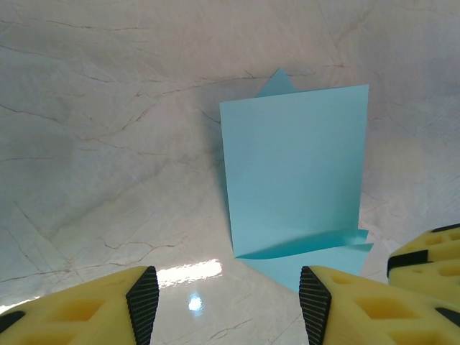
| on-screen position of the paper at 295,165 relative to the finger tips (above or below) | above |
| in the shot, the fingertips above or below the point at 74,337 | above |
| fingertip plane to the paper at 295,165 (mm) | 90 |
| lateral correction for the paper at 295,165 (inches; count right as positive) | +1.6 |
